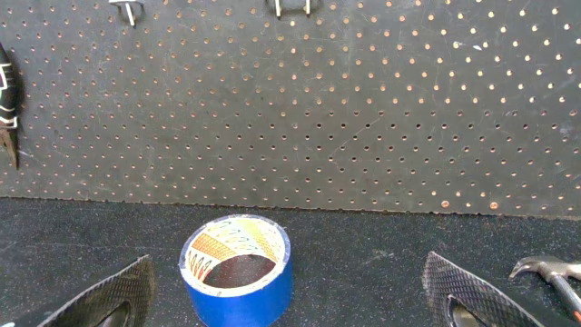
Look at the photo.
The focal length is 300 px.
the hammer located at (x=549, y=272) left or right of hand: Right.
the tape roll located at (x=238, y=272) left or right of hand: Left.
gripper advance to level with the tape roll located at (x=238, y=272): 13.2cm.
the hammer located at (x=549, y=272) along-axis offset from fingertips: 11.2cm.
